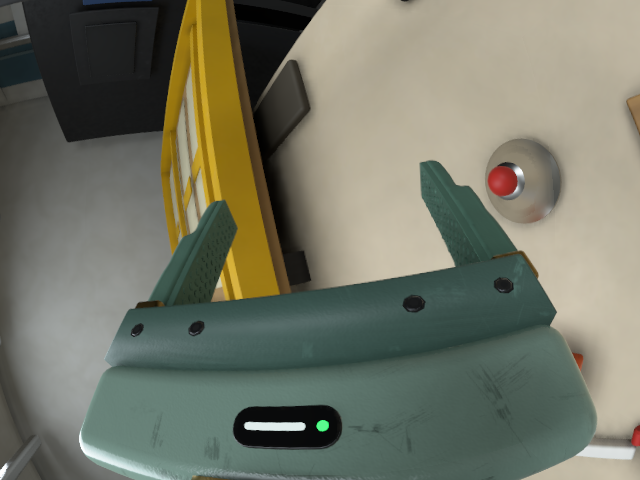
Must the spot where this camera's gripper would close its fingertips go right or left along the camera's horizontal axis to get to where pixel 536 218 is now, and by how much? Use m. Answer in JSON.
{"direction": "right", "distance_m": 0.244}

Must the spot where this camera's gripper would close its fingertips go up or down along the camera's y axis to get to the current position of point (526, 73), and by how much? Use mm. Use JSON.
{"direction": "up", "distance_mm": 172}

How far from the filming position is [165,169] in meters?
2.252

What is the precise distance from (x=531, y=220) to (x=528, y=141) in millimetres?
90

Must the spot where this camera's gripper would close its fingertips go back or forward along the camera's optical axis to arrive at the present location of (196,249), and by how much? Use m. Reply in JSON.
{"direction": "back", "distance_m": 0.032}

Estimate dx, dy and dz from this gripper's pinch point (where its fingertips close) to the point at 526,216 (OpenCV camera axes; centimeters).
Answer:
(23.4, -0.4, 13.4)

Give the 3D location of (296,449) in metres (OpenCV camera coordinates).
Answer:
(-0.004, 0.033, 0.039)

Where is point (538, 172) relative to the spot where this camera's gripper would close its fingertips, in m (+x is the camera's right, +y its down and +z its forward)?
(0.228, -0.049, 0.100)

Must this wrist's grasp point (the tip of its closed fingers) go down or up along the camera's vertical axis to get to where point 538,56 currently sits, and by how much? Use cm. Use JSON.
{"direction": "up", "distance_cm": 18.9}

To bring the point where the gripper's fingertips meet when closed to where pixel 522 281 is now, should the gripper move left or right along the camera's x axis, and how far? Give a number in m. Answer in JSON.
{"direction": "right", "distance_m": 0.043}

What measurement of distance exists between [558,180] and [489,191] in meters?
0.091

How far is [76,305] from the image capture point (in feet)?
6.984

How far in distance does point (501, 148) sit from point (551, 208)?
92 mm

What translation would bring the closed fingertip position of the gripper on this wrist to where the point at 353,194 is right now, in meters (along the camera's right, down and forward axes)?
(0.063, -0.065, 0.416)

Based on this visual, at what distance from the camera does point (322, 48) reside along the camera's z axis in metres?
0.561

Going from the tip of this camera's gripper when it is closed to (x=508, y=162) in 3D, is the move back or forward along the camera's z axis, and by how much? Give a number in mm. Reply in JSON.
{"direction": "forward", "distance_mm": 108}

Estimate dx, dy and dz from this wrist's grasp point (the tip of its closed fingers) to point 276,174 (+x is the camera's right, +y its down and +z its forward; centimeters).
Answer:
(-12.5, -16.4, 68.3)

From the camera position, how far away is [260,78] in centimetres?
121.2

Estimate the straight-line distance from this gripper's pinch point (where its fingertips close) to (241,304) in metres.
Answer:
0.092

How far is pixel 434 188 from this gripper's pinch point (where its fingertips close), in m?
0.057
